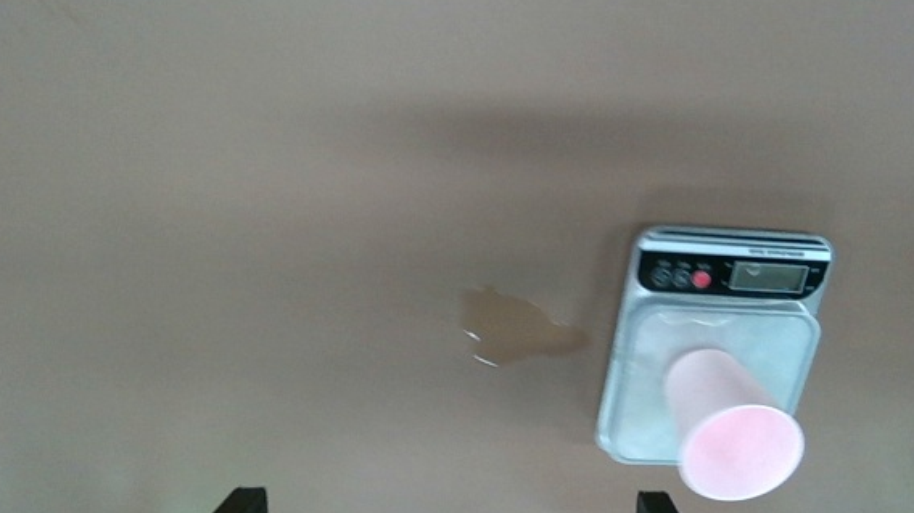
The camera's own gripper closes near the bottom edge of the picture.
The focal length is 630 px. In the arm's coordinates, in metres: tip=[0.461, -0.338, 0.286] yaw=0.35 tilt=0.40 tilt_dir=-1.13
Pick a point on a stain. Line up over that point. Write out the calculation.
Stain: pixel (509, 327)
Spot straight below the gripper: (459, 161)
Gap right in the picture ≈ 0.033 m
Gap up in the picture ≈ -0.131 m
Picture right, in the arm's axes = (cos(yaw), sin(yaw)) = (cos(0.35), sin(0.35)) = (0.939, 0.343)
Picture up, in the arm's axes = (-sin(yaw), cos(yaw)) = (-0.343, 0.939)
Move = gap right × picture right + gap up × picture up = 0.033 × (0.939, 0.343) + (-0.131) × (-0.343, 0.939) = (0.076, -0.112) m
Target = tip + move = (0.461, -0.338) + (0.076, -0.112) = (0.537, -0.450) m
Distance to move = √(0.076² + (-0.112)²) = 0.135 m
Lined up before the move (within 0.02 m)? 0.135 ≥ 0.02, so no
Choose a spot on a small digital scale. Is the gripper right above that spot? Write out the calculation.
Small digital scale: pixel (737, 293)
Spot straight below the gripper: (459, 161)
Gap right in the picture ≈ 0.199 m
Gap up in the picture ≈ -0.099 m
Picture right, in the arm's axes = (cos(yaw), sin(yaw)) = (cos(0.35), sin(0.35)) = (0.939, 0.343)
Picture up, in the arm's axes = (-sin(yaw), cos(yaw)) = (-0.343, 0.939)
Move = gap right × picture right + gap up × picture up = 0.199 × (0.939, 0.343) + (-0.099) × (-0.343, 0.939) = (0.221, -0.025) m
Target = tip + move = (0.461, -0.338) + (0.221, -0.025) = (0.682, -0.363) m
Distance to move = √(0.221² + (-0.025)²) = 0.222 m
Lined up (within 0.02 m)? 0.222 ≥ 0.02, so no
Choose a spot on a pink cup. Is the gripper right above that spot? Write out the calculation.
Pink cup: pixel (741, 446)
Spot straight below the gripper: (459, 161)
Gap right in the picture ≈ 0.176 m
Gap up in the picture ≈ -0.161 m
Picture right, in the arm's axes = (cos(yaw), sin(yaw)) = (cos(0.35), sin(0.35)) = (0.939, 0.343)
Picture up, in the arm's axes = (-sin(yaw), cos(yaw)) = (-0.343, 0.939)
Move = gap right × picture right + gap up × picture up = 0.176 × (0.939, 0.343) + (-0.161) × (-0.343, 0.939) = (0.220, -0.091) m
Target = tip + move = (0.461, -0.338) + (0.220, -0.091) = (0.681, -0.429) m
Distance to move = √(0.220² + (-0.091)²) = 0.238 m
Lined up (within 0.02 m)? 0.238 ≥ 0.02, so no
